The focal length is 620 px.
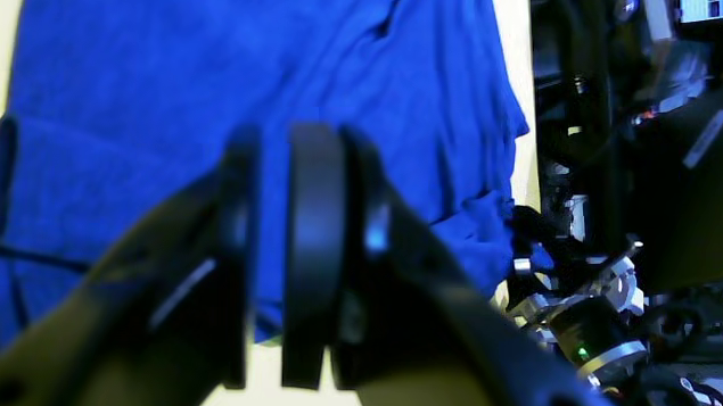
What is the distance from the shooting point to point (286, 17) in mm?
329

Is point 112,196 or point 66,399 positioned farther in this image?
point 112,196

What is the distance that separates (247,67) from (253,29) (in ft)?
0.07

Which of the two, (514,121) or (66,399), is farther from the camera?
(514,121)

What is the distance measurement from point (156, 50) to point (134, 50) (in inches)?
0.46

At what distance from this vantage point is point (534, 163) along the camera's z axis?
844 millimetres

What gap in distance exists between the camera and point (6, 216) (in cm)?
17.8

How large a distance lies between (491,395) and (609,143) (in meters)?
0.90

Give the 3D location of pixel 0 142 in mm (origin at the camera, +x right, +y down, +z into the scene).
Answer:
(-114, -19, 184)

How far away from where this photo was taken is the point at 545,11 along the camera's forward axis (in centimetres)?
96.6

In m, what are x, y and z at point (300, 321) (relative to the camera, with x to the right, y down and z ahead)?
(-0.010, 0.019, 0.098)

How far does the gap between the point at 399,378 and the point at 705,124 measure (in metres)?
0.96

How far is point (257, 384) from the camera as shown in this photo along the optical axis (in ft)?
0.96

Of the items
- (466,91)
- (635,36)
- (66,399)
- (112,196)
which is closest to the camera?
(66,399)

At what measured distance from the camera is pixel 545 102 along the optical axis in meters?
0.96

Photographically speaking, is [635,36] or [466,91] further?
[635,36]

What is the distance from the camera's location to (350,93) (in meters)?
0.39

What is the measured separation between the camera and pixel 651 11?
2.947 ft

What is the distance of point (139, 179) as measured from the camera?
0.23m

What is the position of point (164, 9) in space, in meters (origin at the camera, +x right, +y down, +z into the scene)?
(-0.083, -0.081, 0.250)

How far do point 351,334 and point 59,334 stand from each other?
0.149 feet

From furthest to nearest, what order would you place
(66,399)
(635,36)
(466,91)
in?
(635,36) → (466,91) → (66,399)

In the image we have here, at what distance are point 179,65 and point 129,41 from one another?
28mm
